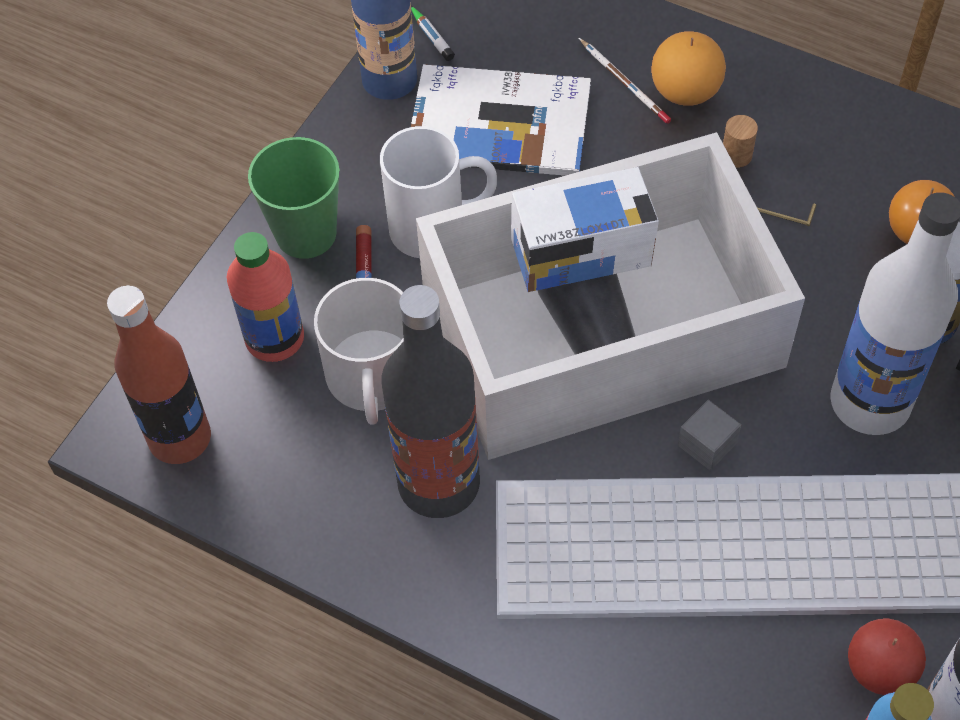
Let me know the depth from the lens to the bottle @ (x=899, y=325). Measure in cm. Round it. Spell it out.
One hundred thirty-two centimetres
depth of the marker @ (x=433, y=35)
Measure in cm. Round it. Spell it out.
One hundred seventy-three centimetres
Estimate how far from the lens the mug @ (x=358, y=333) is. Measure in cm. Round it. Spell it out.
One hundred fifty-four centimetres
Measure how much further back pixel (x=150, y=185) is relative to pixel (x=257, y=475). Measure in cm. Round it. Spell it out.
Ninety-seven centimetres
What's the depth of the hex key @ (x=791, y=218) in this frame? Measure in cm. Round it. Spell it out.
One hundred sixty centimetres
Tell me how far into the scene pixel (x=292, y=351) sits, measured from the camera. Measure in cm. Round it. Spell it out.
One hundred fifty-three centimetres
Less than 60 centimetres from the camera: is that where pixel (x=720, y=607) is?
No
